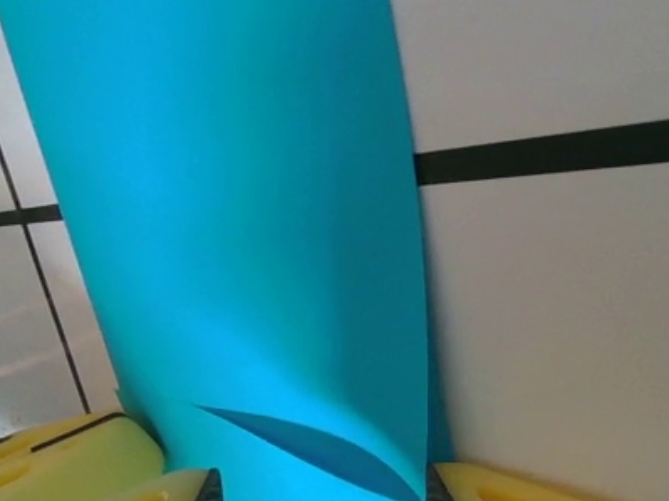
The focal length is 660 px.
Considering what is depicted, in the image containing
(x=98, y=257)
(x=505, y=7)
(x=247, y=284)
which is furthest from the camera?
(x=98, y=257)

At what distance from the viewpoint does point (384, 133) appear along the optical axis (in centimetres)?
8.2

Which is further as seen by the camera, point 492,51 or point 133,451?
point 133,451

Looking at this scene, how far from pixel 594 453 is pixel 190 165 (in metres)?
0.07

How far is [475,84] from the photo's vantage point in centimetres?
7.3

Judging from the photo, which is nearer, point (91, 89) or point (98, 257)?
point (91, 89)

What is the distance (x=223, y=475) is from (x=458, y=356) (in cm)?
6.7

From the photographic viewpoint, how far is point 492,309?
8.1 centimetres

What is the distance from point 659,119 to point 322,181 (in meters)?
0.04

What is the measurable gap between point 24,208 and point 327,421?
4.05 inches

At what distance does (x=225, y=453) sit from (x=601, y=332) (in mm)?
82

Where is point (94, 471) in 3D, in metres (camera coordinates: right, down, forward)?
(-0.050, 0.046, 0.135)

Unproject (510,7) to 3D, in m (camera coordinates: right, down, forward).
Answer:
(0.018, -0.025, 0.068)

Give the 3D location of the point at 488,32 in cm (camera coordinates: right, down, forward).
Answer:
(1.6, -2.3, 7.0)

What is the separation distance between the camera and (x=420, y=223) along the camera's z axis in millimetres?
83

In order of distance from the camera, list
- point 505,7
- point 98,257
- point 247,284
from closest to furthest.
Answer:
point 505,7
point 247,284
point 98,257

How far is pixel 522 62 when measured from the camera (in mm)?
69

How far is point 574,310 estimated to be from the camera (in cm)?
7.4

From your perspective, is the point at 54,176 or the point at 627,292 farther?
the point at 54,176

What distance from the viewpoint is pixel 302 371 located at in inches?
4.12

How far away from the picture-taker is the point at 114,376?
0.16 meters

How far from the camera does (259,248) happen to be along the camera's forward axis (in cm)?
10.2
